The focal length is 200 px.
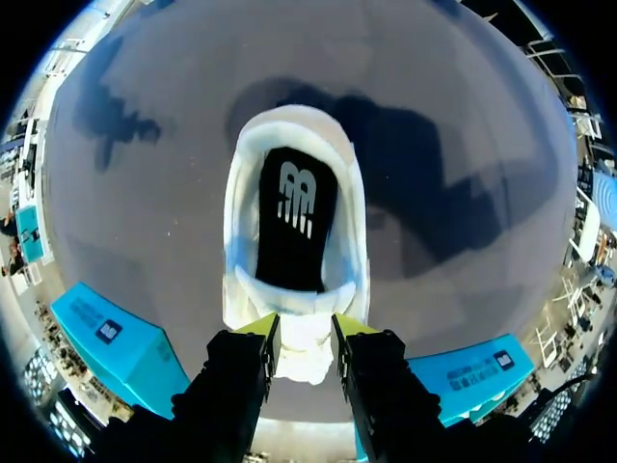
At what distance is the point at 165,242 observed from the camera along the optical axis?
0.708 feet

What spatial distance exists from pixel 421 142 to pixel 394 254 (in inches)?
4.89

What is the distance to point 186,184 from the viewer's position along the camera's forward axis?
19.2 centimetres

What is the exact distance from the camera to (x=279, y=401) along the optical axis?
332 mm

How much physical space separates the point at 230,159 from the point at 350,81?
142mm

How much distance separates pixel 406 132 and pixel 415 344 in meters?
0.301

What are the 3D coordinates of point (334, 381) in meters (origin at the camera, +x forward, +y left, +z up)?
(0.293, -0.048, -0.256)

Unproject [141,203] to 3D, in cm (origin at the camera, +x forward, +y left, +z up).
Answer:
(20.0, 21.7, 4.4)

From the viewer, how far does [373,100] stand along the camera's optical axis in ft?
0.519

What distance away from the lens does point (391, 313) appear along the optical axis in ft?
0.773

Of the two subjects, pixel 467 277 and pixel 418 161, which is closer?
pixel 418 161

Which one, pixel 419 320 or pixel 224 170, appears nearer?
pixel 224 170

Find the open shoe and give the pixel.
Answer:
[240, 221]

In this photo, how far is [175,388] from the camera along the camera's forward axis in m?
0.276

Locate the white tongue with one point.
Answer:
(303, 343)

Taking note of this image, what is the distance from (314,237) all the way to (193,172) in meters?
0.148

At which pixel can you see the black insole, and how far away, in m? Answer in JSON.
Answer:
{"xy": [293, 227], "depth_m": 0.161}

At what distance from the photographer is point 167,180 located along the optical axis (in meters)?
0.190

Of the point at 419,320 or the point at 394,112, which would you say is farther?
the point at 419,320

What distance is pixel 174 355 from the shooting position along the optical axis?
299 mm
